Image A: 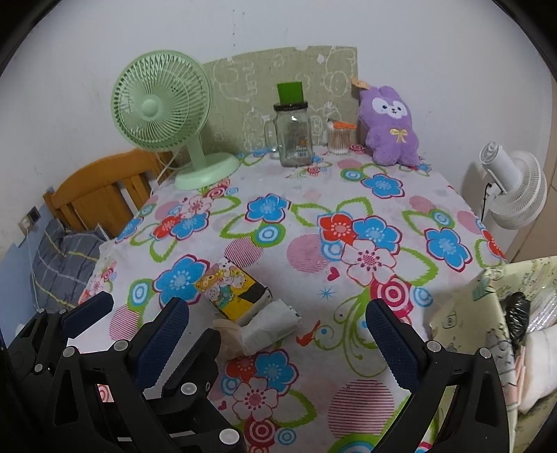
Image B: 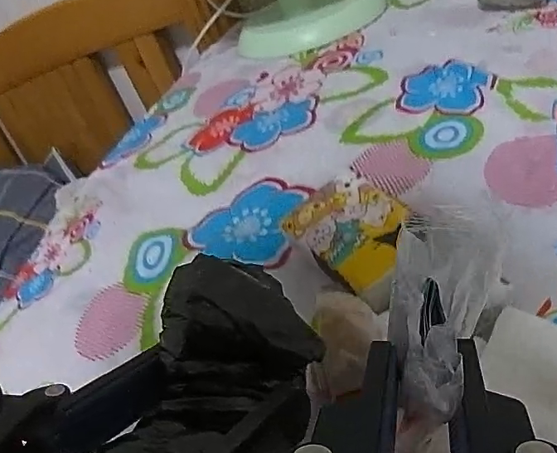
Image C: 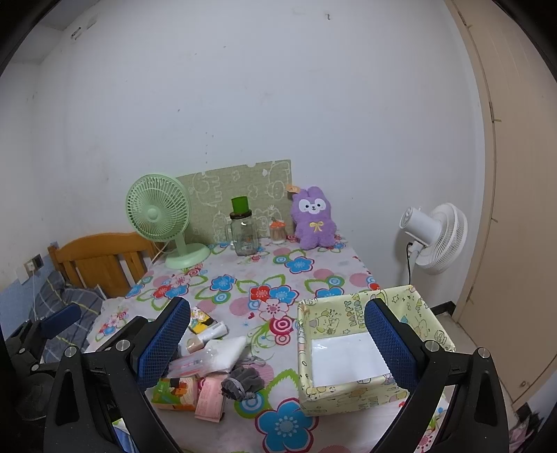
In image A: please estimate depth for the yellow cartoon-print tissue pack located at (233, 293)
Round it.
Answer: Close to 21 cm.
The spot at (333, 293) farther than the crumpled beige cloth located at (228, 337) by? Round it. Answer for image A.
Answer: Approximately 5 cm.
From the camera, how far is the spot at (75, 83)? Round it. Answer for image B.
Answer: 87 cm or so.
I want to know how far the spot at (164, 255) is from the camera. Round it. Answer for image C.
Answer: Estimated at 79 cm.
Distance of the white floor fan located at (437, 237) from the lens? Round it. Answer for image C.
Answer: Estimated at 63 cm.
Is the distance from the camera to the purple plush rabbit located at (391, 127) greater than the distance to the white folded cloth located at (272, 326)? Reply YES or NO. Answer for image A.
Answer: YES
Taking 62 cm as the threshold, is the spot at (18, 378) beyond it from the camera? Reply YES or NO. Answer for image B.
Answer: NO
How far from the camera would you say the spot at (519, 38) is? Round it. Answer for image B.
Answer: It's 38 cm away.
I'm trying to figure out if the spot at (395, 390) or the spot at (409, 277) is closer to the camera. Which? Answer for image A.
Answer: Pretty sure it's the spot at (395, 390).
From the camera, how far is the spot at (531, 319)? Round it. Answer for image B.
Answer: Maybe 18 cm.
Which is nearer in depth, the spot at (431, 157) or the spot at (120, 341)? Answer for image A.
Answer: Pretty sure it's the spot at (120, 341).
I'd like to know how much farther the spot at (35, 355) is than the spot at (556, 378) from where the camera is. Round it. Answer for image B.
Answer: 16 cm.
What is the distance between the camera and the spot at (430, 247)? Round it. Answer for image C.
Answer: The camera is 66 cm from the spot at (430, 247).
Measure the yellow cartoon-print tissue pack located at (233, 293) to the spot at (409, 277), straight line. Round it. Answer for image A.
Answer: ~20 cm
